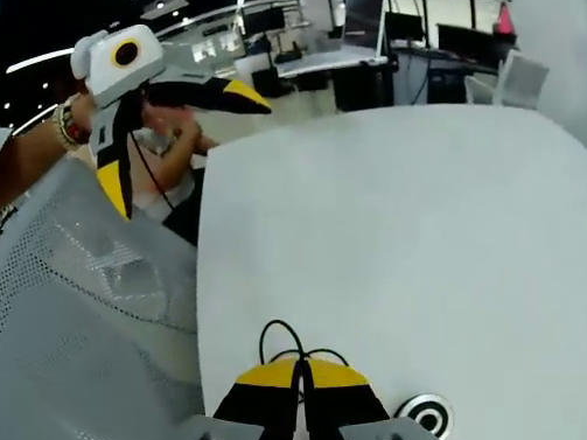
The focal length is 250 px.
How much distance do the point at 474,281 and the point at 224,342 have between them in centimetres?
23.3

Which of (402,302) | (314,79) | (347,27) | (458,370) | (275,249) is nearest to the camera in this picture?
(458,370)

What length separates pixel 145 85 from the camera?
186 mm

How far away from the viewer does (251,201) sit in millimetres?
320

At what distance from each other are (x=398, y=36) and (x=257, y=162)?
2471mm

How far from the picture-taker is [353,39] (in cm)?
58.1

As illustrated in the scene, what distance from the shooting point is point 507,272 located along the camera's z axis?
0.573 feet

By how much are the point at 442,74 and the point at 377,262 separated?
6.595 ft

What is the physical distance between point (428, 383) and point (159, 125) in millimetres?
346

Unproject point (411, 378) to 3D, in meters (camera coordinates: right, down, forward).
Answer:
(0.086, 0.114, 0.137)

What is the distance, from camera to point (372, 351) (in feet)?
0.525

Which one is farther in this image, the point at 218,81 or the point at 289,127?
the point at 289,127

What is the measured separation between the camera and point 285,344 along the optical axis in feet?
0.582

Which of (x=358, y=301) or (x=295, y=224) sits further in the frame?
(x=295, y=224)

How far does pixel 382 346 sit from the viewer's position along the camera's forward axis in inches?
6.36

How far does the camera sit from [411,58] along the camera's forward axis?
57.30 inches

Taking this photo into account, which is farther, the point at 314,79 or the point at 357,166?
the point at 314,79

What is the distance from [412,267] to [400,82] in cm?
198.0

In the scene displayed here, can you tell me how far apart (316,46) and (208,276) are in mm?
4513

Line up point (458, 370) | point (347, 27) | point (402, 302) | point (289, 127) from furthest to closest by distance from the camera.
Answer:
point (347, 27), point (289, 127), point (402, 302), point (458, 370)

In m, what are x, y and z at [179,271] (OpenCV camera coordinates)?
(-0.130, 0.056, 0.255)

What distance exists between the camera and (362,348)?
0.537ft

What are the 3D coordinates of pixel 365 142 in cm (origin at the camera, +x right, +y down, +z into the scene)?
(12.0, -13.1, 38.9)
